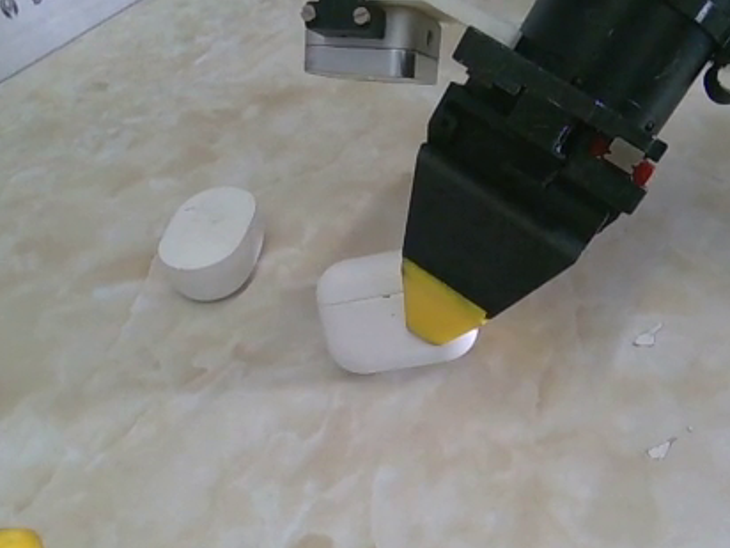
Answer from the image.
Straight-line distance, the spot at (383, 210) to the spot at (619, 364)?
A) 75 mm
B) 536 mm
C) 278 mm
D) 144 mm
D) 144 mm
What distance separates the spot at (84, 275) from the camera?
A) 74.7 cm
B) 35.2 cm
B) 35.2 cm
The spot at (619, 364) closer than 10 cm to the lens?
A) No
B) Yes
A) No
